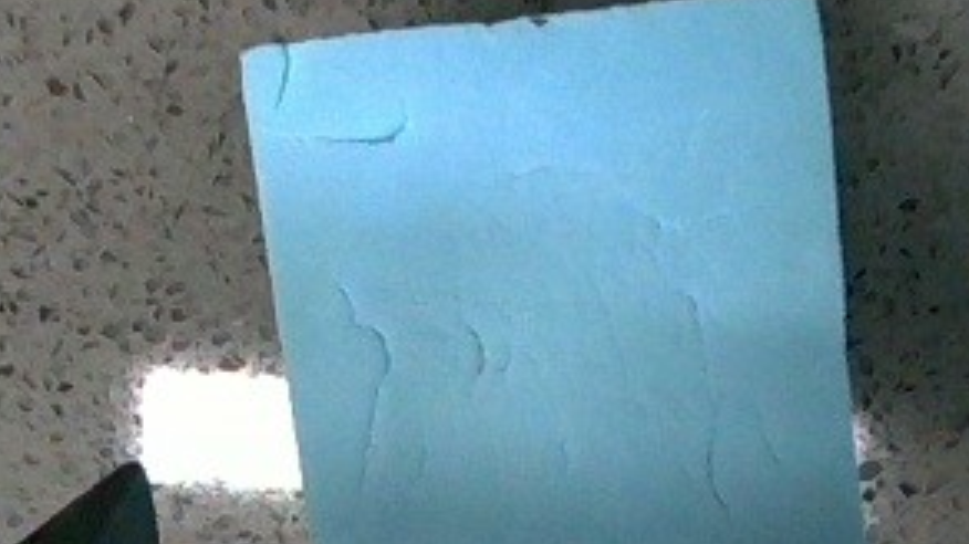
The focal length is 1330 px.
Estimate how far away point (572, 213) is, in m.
0.130
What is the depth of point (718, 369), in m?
0.129
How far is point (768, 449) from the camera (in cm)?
12.8
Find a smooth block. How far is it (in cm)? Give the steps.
Location: (555, 230)
Edges: (285, 342), (840, 289)
Size in the image = √((840 - 285)² + (342 - 289)²) = 558 px
True size ≈ 5.5 cm
Depth = focal length · true size / size in the image = 1330 · 5.5 / 558 = 13.1 cm
